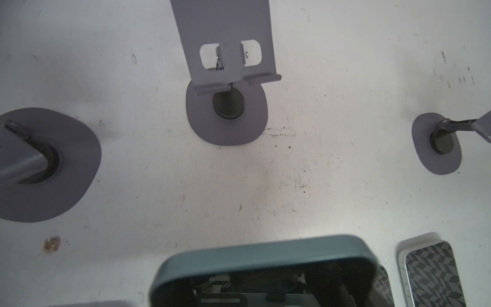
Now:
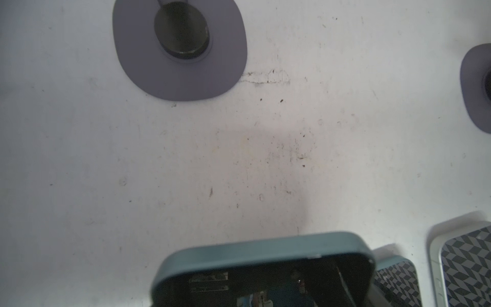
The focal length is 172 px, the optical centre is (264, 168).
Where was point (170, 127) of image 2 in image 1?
[216, 161]
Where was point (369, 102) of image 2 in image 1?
[349, 150]
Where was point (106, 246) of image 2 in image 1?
[168, 242]
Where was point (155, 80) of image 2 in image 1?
[208, 132]
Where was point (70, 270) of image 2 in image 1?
[144, 257]
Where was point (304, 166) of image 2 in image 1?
[304, 192]
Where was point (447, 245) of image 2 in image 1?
[411, 254]
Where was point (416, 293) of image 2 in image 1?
[388, 292]
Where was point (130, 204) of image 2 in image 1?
[186, 213]
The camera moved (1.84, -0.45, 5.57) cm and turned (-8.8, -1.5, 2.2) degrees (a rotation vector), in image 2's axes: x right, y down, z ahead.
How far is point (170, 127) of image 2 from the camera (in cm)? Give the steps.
Match in image 1: (216, 161)
Lens distortion: small
Corrected for the turn = (216, 161) rotated by (8.8, 1.5, -2.2) degrees = (219, 136)
Shift in x = 219 − 170 = 49 px
Pixels from centre = 219 − 264 = -45 px
Depth = (focal length × move right − pixels from centre × move ahead) / shift = (172 × 1.84 − (-45) × 5.57) / 49 = (316.48 − (-250.65)) / 49 = 567.13 / 49 = 11.6 cm
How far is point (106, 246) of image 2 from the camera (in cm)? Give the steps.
Match in image 1: (168, 242)
Lens distortion: small
Corrected for the turn = (168, 242) rotated by (8.8, 1.5, -2.2) degrees = (181, 215)
Shift in x = 181 − 106 = 75 px
Pixels from centre = 181 − 264 = -83 px
Depth = (focal length × move right − pixels from centre × move ahead) / shift = (172 × 1.84 − (-83) × 5.57) / 75 = (316.48 − (-462.31)) / 75 = 778.79 / 75 = 10.4 cm
